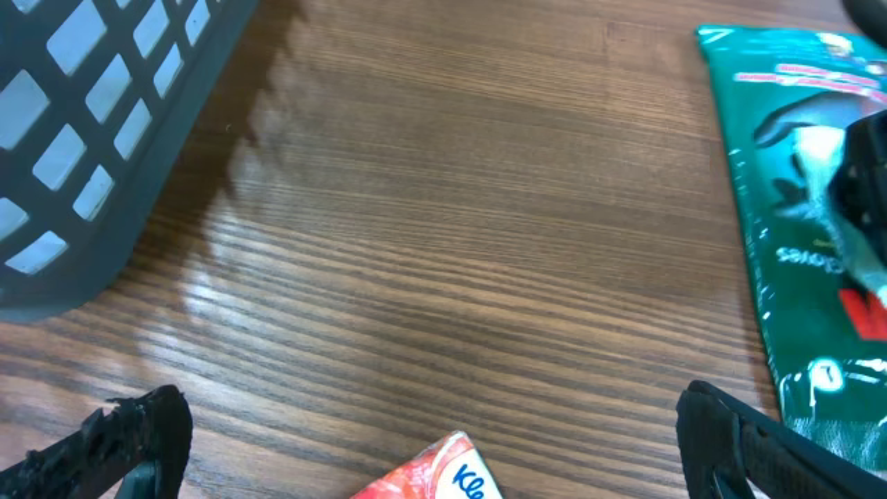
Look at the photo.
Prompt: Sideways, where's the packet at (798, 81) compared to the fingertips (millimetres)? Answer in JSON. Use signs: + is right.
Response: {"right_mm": 236}

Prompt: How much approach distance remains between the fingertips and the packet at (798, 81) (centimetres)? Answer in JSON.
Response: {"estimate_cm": 24.6}

